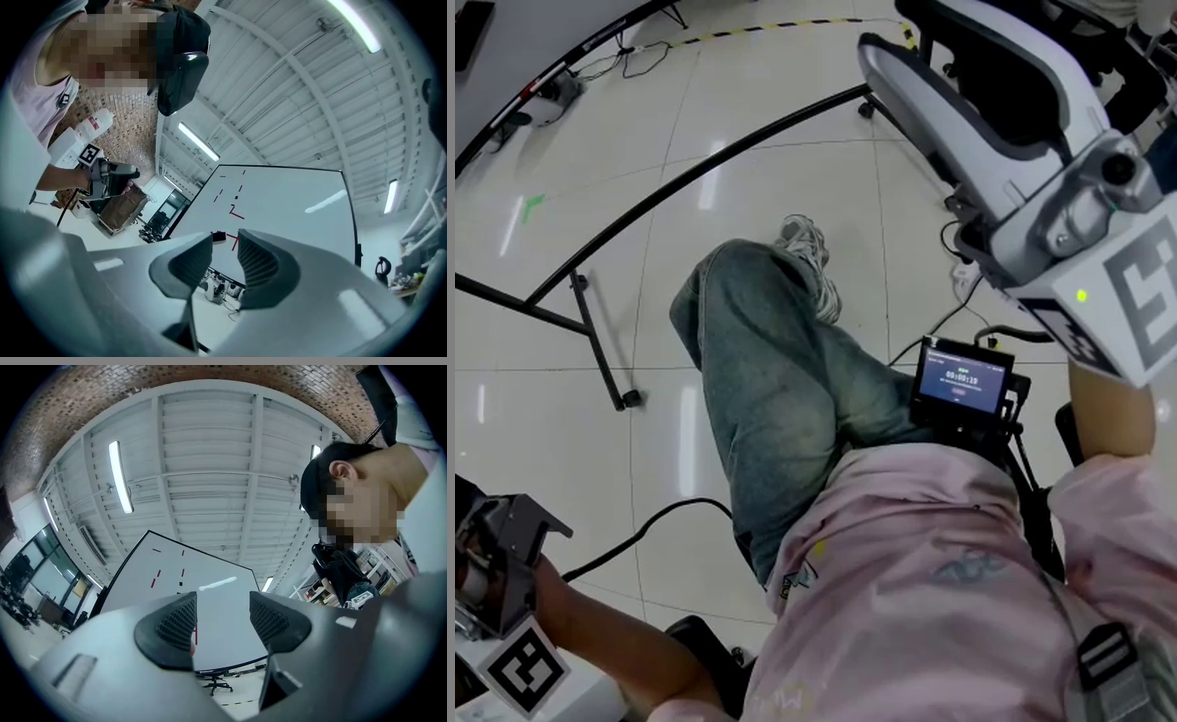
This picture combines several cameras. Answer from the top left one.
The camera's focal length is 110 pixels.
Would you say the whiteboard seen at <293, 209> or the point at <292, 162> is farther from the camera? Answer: the point at <292, 162>
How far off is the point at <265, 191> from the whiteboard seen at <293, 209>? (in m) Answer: Approximately 0.231 m.
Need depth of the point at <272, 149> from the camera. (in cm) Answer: The camera is 202.7 cm from the point at <272, 149>.
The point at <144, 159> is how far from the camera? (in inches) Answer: Roughly 123.6 in from the viewpoint.
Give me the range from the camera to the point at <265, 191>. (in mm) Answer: About 737 mm.
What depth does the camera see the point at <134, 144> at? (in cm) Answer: Maybe 212.2 cm.
